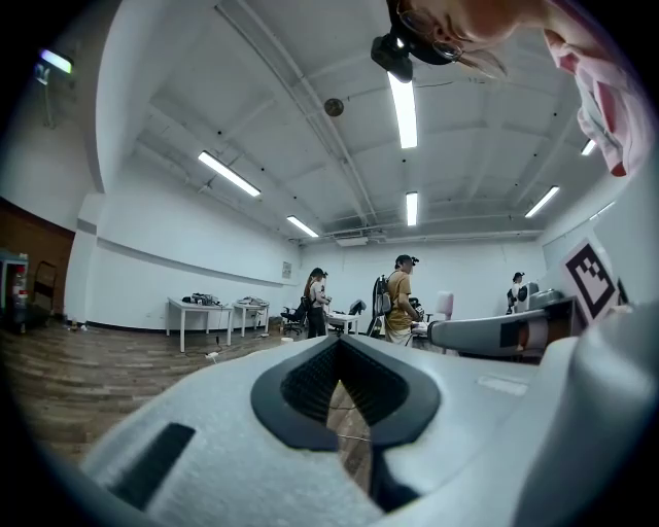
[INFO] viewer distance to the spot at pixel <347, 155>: 224.6 cm
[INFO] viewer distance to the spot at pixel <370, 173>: 277.1 cm
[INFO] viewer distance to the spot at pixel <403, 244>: 434.8 cm
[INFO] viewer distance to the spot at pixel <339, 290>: 481.3 cm
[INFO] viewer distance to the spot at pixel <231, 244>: 339.5 cm
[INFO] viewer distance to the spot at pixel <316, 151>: 230.1 cm
